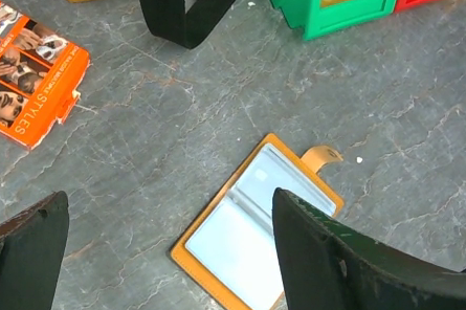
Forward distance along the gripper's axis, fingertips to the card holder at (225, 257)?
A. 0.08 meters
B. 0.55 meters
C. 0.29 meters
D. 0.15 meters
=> A
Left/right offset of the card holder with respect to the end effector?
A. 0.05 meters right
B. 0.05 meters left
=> A
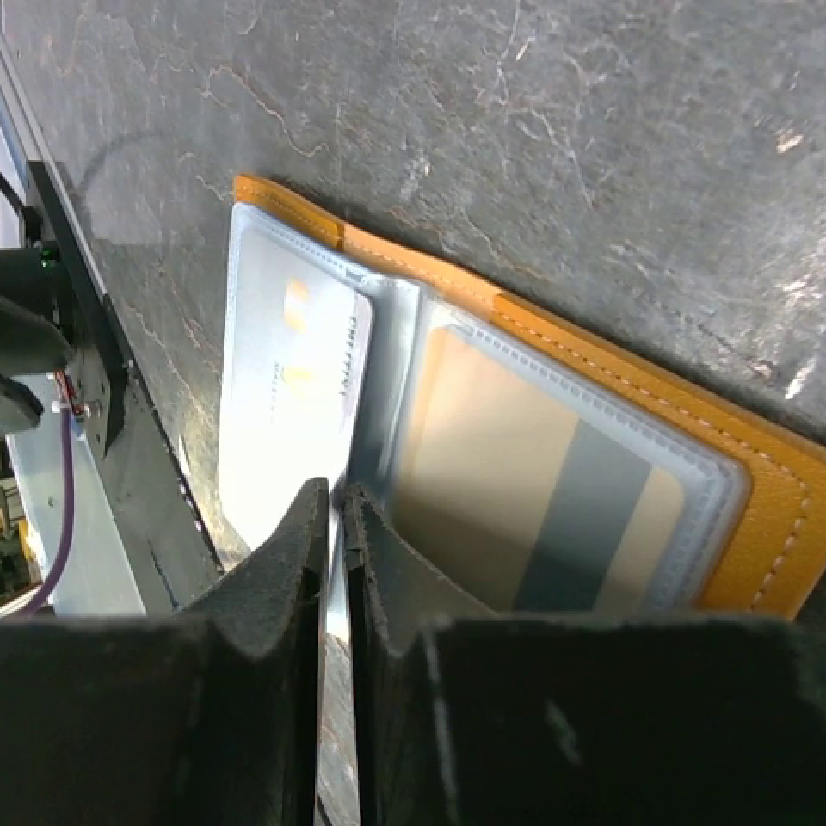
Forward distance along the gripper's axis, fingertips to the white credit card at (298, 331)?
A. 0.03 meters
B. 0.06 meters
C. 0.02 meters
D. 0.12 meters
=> A
